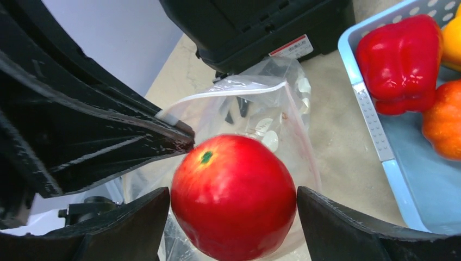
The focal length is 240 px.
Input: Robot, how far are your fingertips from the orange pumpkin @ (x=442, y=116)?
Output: About 20.0 centimeters from the orange pumpkin @ (x=442, y=116).
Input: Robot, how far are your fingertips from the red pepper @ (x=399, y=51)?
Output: About 19.2 centimeters from the red pepper @ (x=399, y=51).
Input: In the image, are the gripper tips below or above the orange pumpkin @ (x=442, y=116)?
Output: In the image, the gripper tips are below the orange pumpkin @ (x=442, y=116).
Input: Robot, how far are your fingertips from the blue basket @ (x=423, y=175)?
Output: About 22.1 centimeters from the blue basket @ (x=423, y=175).
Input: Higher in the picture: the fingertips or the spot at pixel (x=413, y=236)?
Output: The fingertips are higher in the picture.
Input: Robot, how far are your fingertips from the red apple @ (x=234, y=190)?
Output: About 3.1 centimeters from the red apple @ (x=234, y=190).
